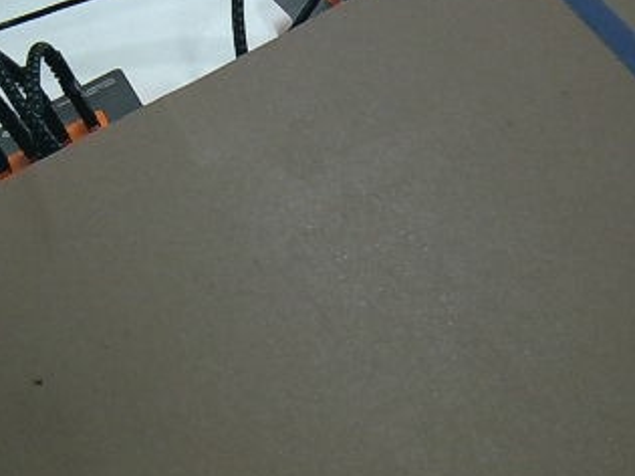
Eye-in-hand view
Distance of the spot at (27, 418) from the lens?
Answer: approximately 10.7 inches
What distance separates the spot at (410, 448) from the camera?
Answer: approximately 9.9 inches
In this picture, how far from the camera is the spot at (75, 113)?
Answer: approximately 17.2 inches
